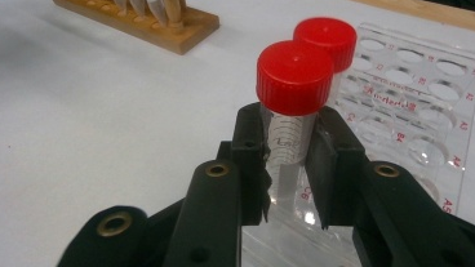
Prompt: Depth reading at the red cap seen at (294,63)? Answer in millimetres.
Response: 62 mm.

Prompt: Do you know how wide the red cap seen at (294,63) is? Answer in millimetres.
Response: 16 mm.

